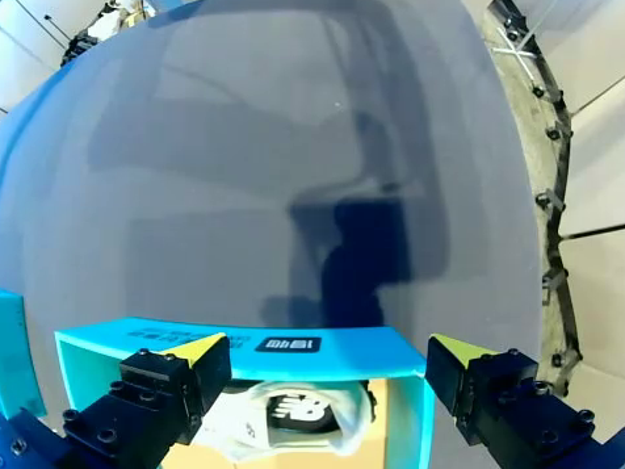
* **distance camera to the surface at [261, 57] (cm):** 36.7
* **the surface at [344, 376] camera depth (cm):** 16.8
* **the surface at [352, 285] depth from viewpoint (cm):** 31.4
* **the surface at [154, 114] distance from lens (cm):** 37.0
